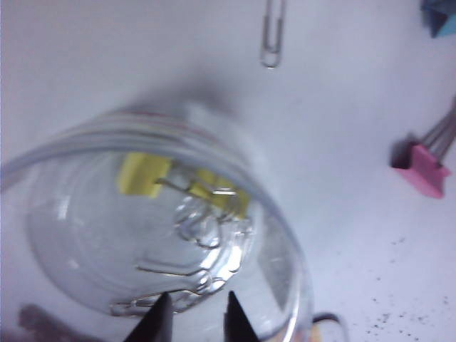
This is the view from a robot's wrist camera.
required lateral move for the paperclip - right
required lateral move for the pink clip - right
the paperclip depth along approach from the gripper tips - 3 inches
